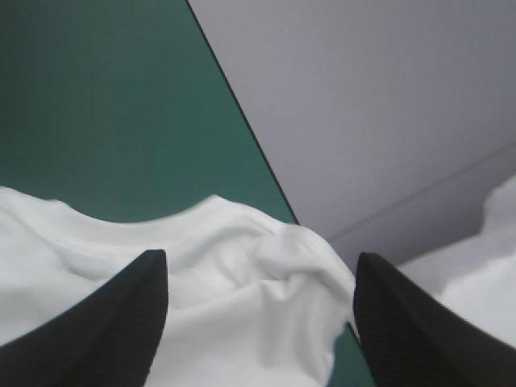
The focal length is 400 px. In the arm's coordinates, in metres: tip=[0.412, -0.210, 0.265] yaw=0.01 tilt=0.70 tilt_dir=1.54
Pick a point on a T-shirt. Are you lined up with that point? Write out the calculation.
T-shirt: at (243, 323)
Going straight down, the gripper lands at: (247, 300)
Gap right in the image ~ -0.003 m
Gap up in the image ~ -0.017 m
Image right, in the arm's axes = (cos(yaw), sin(yaw)) = (cos(0.01), sin(0.01)) = (1.000, 0.010)
Image up, in the arm's axes = (-sin(yaw), cos(yaw)) = (-0.010, 1.000)
Move = gap right * image right + gap up * image up = -0.003 * (1.000, 0.010) + (-0.017) * (-0.010, 1.000) = (-0.003, -0.017) m
Goal = tip + move = (0.412, -0.210) + (-0.003, -0.017) = (0.409, -0.227) m
Length of the move = sqrt((-0.003)**2 + (-0.017)**2) = 0.017 m
Lined up (within 0.02 m)? 0.017 < 0.02, so yes
